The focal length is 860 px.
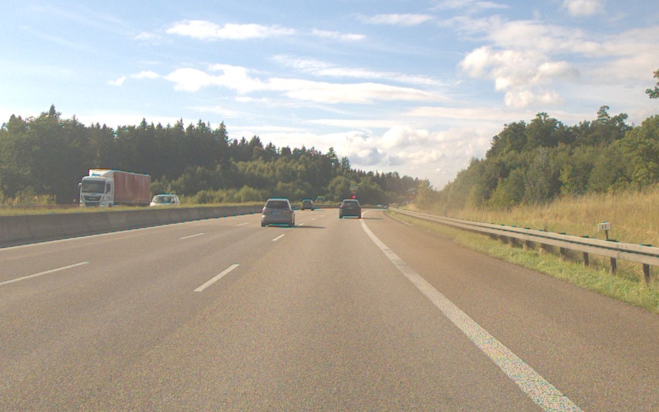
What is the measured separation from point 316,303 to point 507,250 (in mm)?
12837

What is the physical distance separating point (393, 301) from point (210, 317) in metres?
3.19

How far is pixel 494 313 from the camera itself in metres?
11.7

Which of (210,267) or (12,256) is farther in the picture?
(12,256)

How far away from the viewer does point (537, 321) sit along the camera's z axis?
1098 centimetres

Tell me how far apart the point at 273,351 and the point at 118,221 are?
116 feet

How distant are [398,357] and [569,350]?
188 cm

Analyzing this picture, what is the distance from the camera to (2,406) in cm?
633

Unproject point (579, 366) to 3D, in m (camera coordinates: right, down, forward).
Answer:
(2.34, 1.43, 8.02)

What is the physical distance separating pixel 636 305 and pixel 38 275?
1092 cm

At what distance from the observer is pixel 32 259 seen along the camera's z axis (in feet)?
68.4

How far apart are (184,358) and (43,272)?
1017 centimetres

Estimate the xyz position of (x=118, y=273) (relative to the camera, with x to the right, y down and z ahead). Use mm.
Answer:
(-4258, 1294, 17405)

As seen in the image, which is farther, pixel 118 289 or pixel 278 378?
pixel 118 289

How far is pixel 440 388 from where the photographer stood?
6.92m

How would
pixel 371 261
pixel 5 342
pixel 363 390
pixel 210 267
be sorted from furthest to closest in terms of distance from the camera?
pixel 371 261 > pixel 210 267 > pixel 5 342 > pixel 363 390

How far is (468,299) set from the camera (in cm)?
1330

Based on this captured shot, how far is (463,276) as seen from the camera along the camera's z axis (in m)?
17.3

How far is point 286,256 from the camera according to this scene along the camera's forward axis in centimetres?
2328

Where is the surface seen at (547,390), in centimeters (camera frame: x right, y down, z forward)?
(175, 142, 692)

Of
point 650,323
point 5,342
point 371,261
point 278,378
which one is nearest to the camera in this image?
point 278,378

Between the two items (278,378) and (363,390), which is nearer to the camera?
(363,390)

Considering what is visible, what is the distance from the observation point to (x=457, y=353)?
28.2 feet
